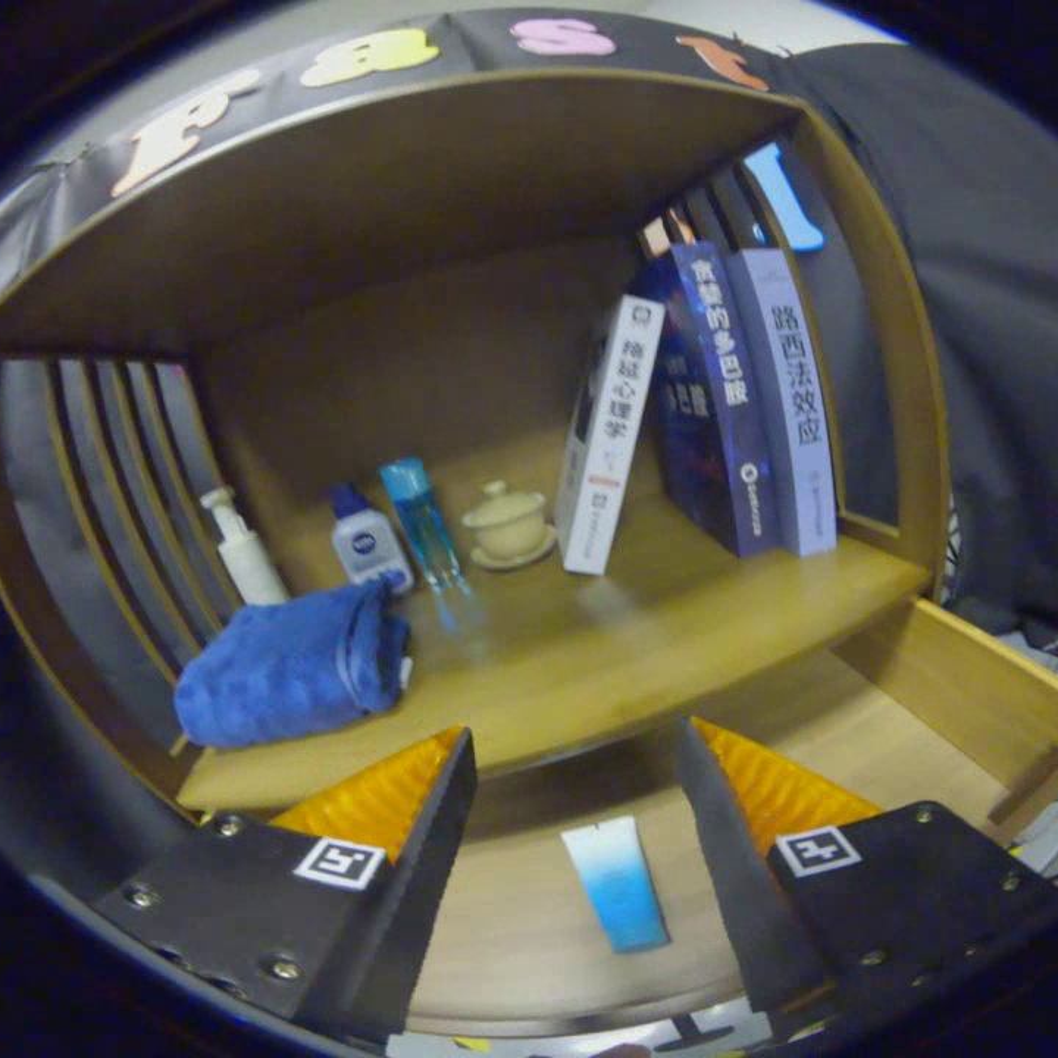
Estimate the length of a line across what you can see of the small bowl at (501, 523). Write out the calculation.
Actual size ≈ 7.2 cm
Edges: (472, 510), (545, 535)
Apparent size = √((545 - 472)² + (535 - 510)²) = 77 px
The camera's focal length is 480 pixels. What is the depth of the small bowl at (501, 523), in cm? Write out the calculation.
Distance from the camera = focal length · actual size / apparent size = 480 · 7.2 / 77 = 44.9 cm
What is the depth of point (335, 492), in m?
0.425
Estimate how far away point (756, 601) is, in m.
0.293
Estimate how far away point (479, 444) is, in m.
0.502
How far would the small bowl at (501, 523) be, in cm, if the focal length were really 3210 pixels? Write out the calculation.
Distance from the camera = focal length · actual size / apparent size = 3210 · 7.2 / 77 = 300.2 cm
